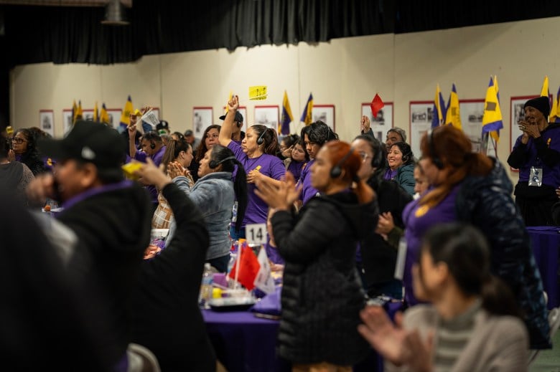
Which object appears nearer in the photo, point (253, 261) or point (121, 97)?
point (253, 261)

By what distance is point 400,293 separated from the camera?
3623mm

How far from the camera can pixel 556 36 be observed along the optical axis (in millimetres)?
8406

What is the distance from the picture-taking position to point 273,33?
11.1 meters

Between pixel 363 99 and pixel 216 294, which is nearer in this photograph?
pixel 216 294

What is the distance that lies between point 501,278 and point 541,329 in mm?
342

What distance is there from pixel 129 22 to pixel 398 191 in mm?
9226

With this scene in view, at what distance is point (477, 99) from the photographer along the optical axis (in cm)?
905

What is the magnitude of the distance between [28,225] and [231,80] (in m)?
10.7

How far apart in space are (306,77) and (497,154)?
3.33 metres

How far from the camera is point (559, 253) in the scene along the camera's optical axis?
5461mm

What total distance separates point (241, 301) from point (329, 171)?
0.88 m

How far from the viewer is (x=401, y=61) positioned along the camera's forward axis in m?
9.77

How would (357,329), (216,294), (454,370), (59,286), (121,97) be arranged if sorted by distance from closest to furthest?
(59,286) → (454,370) → (357,329) → (216,294) → (121,97)

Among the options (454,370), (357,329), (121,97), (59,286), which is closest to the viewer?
(59,286)

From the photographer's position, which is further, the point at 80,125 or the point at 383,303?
the point at 383,303

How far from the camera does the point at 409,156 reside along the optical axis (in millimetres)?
6008

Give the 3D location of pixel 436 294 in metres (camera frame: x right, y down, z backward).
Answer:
(0.49, 0.34, -2.16)

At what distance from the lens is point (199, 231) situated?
300cm

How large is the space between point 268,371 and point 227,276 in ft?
2.05

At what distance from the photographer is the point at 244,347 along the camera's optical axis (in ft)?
10.7

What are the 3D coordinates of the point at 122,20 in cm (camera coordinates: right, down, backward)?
(-263, -277, -1159)

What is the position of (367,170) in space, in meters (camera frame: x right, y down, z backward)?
(0.48, -0.09, -3.77)
